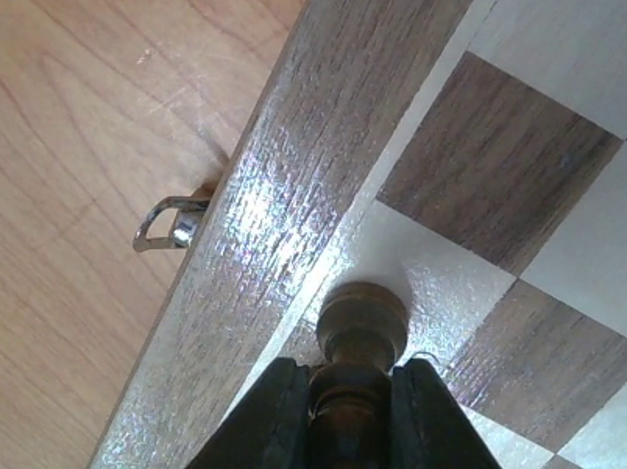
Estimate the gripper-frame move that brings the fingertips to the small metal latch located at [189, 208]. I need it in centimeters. left by 3.5 cm, up by 0.9 cm, forward by 4.2 cm
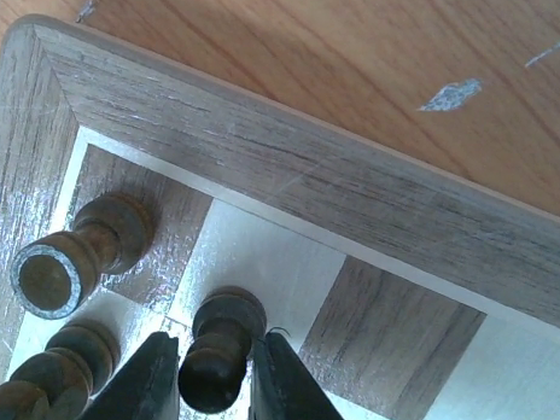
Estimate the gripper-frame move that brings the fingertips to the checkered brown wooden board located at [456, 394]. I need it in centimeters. right by 4.9 cm, down by 0.8 cm, back by 0.1 cm
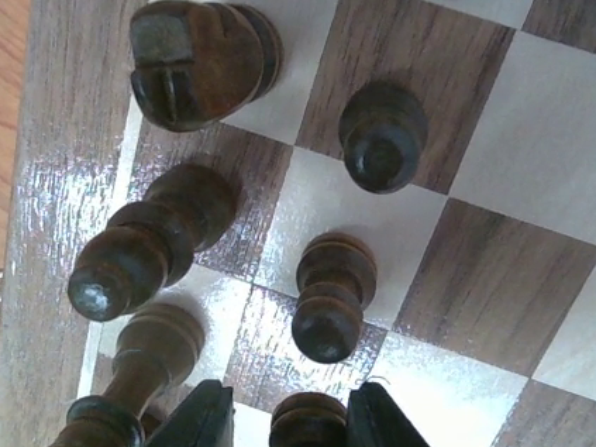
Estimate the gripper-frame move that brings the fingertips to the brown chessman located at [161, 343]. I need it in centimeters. left by 2.7 cm, up by 0.1 cm, forward by 1.7 cm
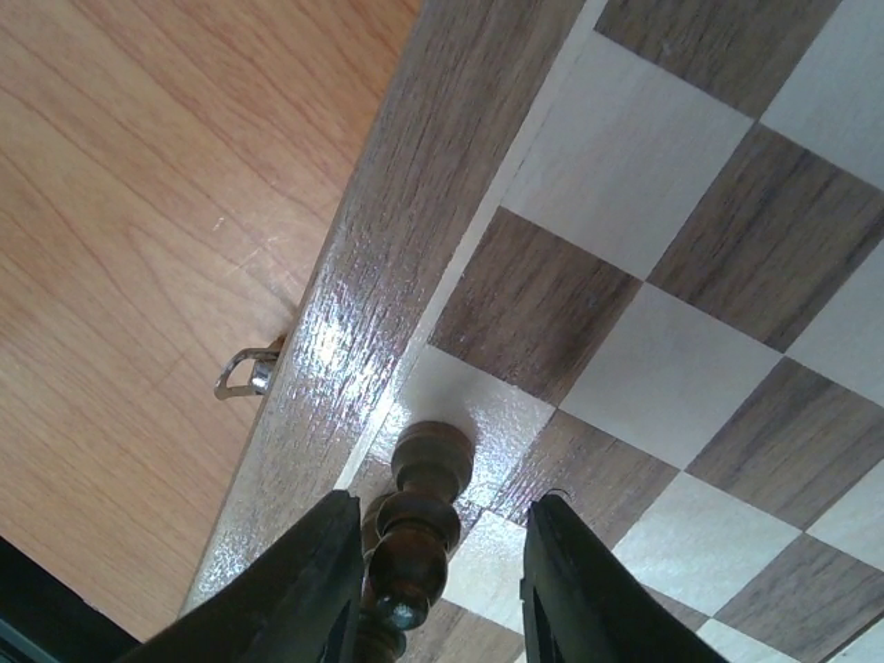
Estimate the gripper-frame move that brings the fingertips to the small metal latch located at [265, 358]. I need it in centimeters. left by 4.4 cm, up by 1.0 cm, forward by 4.1 cm
